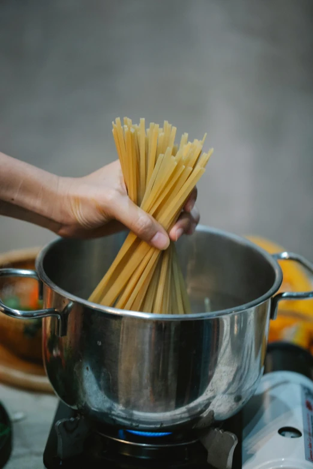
Estimate the physical length of the pot rim from the picture.
=> Approx. 22.6 cm.
Give me the depth of the bundle of dry spaghetti.
=> Approx. 69.9 cm.
